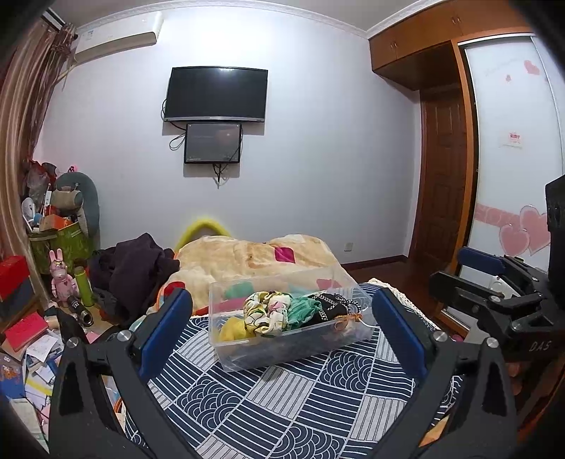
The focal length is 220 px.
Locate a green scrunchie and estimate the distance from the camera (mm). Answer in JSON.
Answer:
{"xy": [300, 309], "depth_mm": 285}

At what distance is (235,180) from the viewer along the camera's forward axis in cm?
154.1

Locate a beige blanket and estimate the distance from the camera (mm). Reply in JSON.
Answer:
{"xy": [247, 261], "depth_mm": 814}

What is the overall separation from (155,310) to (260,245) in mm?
502

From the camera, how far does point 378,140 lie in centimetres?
181.8

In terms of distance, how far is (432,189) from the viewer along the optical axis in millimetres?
1839

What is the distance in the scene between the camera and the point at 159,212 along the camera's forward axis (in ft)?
4.648

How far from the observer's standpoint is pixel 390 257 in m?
2.246

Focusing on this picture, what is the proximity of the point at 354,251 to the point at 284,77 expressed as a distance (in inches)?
67.38

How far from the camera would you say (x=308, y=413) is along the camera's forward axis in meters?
0.198

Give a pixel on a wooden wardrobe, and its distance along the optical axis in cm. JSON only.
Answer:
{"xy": [445, 176], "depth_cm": 165.9}

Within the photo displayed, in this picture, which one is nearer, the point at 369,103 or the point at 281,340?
the point at 281,340

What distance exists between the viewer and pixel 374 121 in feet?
5.763

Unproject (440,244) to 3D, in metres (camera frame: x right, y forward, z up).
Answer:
(1.576, 1.752, -0.163)

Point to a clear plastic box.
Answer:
(226,303)

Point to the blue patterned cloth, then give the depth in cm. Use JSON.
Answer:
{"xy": [282, 399], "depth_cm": 22.3}

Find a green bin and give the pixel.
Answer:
(63, 243)

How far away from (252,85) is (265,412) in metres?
1.707

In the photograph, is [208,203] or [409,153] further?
[409,153]

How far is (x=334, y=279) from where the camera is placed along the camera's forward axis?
43.4 cm

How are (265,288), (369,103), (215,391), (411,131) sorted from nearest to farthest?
(215,391), (265,288), (369,103), (411,131)

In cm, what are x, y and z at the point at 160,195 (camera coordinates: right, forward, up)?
(-89.7, 138.9, 24.4)

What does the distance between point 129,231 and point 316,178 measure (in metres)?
1.565
